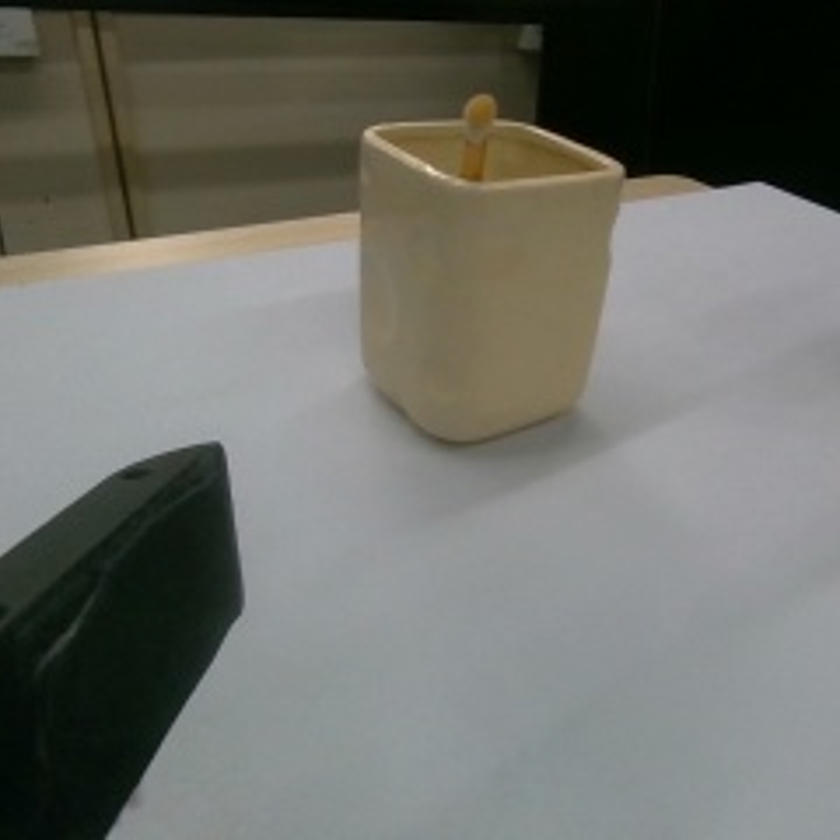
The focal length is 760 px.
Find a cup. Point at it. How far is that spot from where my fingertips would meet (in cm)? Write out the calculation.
Where the fingertips would meet: at (589, 463), depth ≈ 11.2 cm
Cup: at (484, 253), depth ≈ 25.9 cm
Forward = object depth - fingertip depth = 25.9 - 11.2 = 14.7 cm
Right of the fingertips ≈ -2.1 cm
Down from the fingertips ≈ -6.3 cm
Total distance = sqrt(forward^2 + right^2 + down^2) = sqrt(14.7^2 + (-2.1)^2 + (-6.3)^2) = 16.1 cm
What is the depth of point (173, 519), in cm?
7.3
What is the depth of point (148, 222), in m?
1.44
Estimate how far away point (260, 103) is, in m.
1.46
